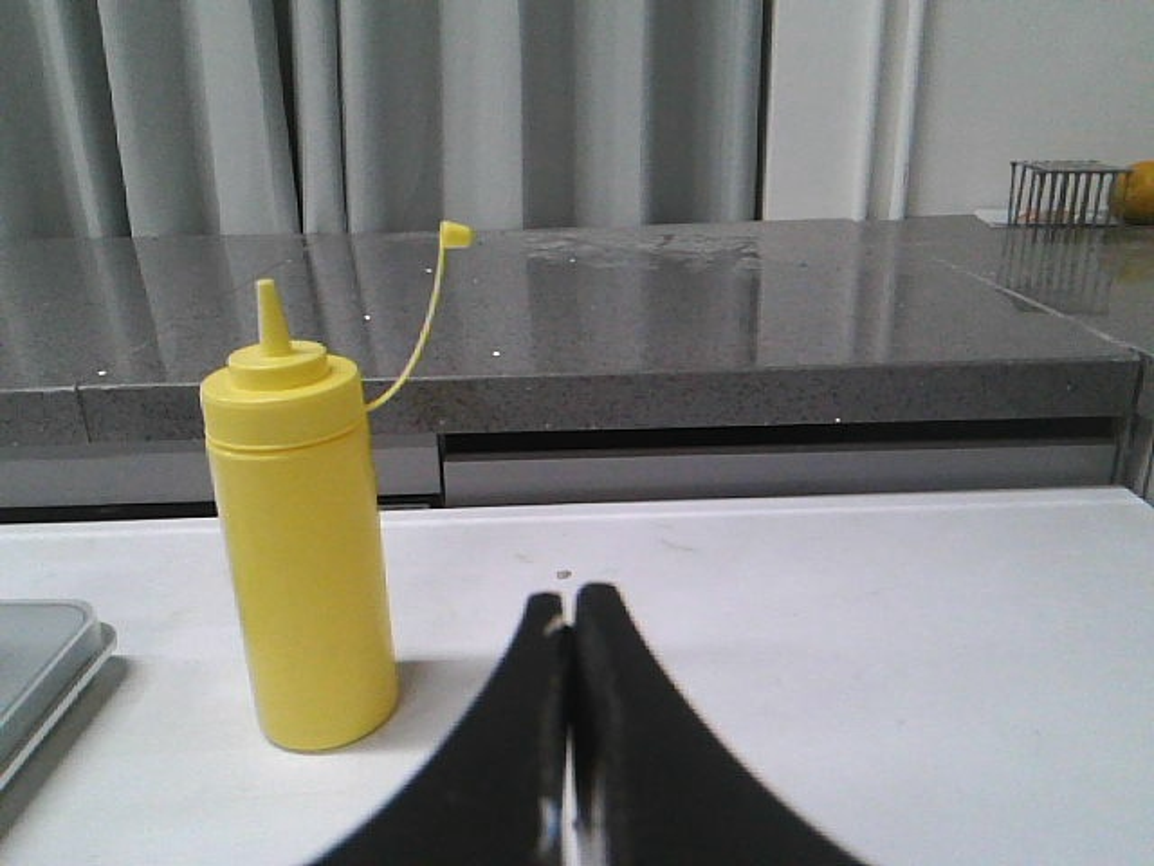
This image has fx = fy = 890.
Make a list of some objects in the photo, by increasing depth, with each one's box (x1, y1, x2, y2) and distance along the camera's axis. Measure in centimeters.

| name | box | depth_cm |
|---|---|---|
| yellow squeeze bottle | [200, 280, 398, 751] | 32.1 |
| gray tray | [0, 601, 115, 790] | 40.5 |
| orange fruit | [1111, 161, 1154, 224] | 99.9 |
| black wire basket | [1008, 161, 1129, 227] | 103.2 |

